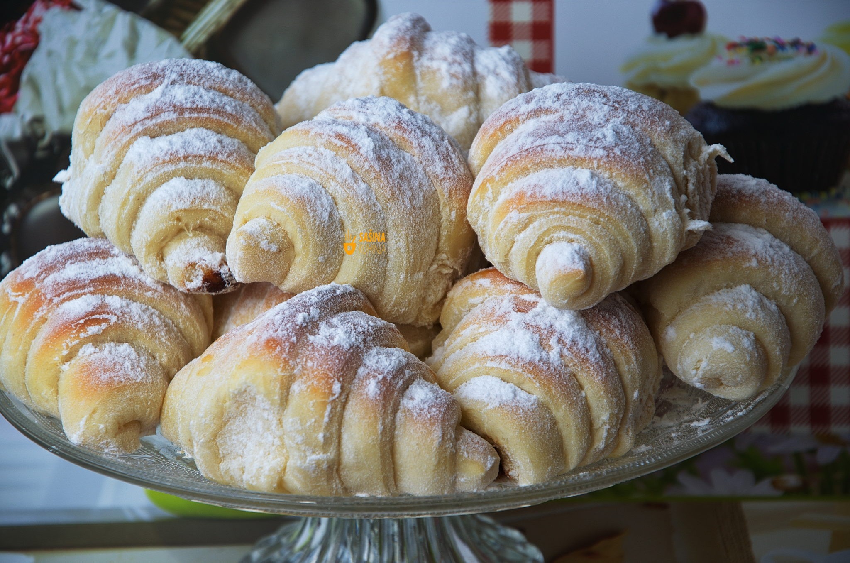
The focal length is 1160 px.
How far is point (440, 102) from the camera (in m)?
0.430
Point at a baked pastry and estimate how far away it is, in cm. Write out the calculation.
Position in the image: (322, 407)
Edge pixels: (174, 378), (493, 450)
Size in pixels = sqrt((493 - 174)^2 + (450 - 378)^2) = 327 px
True size: about 10.0 cm
Distance from the camera = focal length * true size / size in pixels = 1160 * 10.0 / 327 = 35.5 cm
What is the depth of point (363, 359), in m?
0.360
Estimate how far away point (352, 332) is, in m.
0.363
